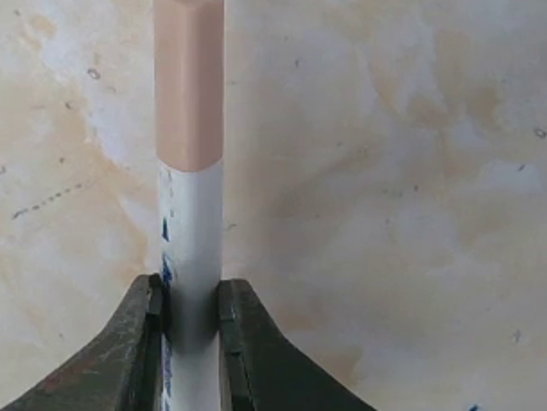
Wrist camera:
From the viewpoint of this photo, the point at [97, 142] is 16.6 centimetres away.
The point at [13, 230] and the point at [133, 232] are 3.2 centimetres apart.
The point at [433, 128] and the point at [97, 142] are 7.8 centimetres apart.
From the viewpoint of this photo, the point at [287, 160] is 16.2 centimetres away.
The actual distance between the point at [438, 155] and the point at [287, 160] is close to 3.3 centimetres.
Looking through the camera, the point at [13, 230] is about 17.6 centimetres away.
The distance between the camera and the point at [438, 155] comes out to 15.8 centimetres.
The distance between the lens and the point at [433, 128] is 15.7 centimetres.
